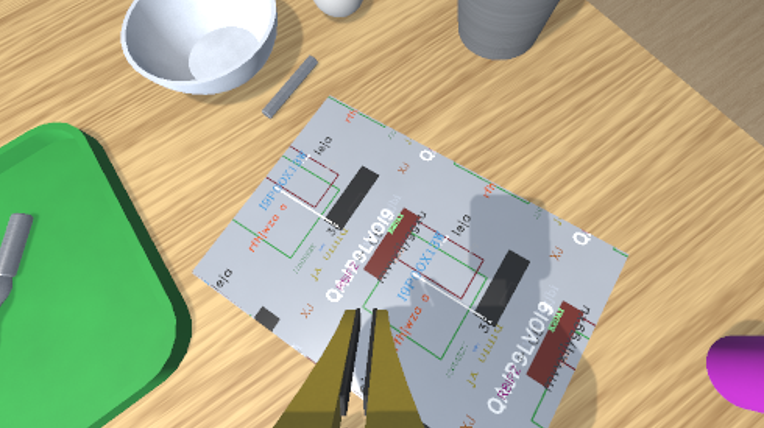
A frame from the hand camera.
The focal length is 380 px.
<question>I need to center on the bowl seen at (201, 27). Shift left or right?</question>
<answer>I'm going with left.</answer>
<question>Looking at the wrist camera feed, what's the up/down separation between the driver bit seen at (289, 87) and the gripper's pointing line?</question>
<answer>Should be 68 mm up.</answer>
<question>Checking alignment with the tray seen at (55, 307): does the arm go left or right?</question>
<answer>Confirmed: left.</answer>
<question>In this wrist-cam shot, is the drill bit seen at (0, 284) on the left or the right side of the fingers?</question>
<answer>Pretty sure it's left.</answer>
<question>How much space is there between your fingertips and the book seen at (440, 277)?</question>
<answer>Estimated at 96 mm.</answer>
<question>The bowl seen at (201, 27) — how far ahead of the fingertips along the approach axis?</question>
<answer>Close to 206 mm.</answer>
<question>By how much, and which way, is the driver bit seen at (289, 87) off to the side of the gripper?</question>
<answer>Around 65 mm left.</answer>
